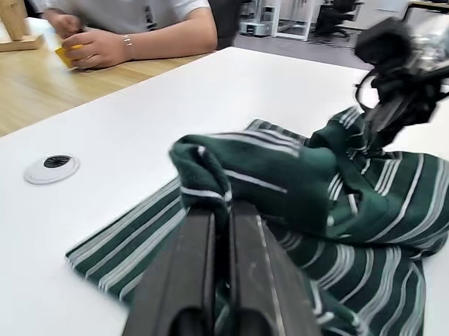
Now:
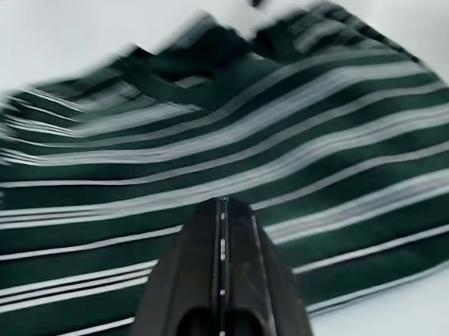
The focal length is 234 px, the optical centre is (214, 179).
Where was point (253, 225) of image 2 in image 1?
on the gripper
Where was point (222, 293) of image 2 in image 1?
on the gripper
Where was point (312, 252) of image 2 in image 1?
out of view
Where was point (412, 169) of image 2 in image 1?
out of view
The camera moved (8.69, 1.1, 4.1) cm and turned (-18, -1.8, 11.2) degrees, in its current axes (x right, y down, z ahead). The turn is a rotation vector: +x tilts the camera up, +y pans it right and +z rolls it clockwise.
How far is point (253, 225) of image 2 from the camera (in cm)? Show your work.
Match in image 1: it moves with the camera, so can't triangulate
Depth ≈ 7.3 cm
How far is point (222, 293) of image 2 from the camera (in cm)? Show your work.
Match in image 1: it moves with the camera, so can't triangulate
Depth ≈ 5.7 cm
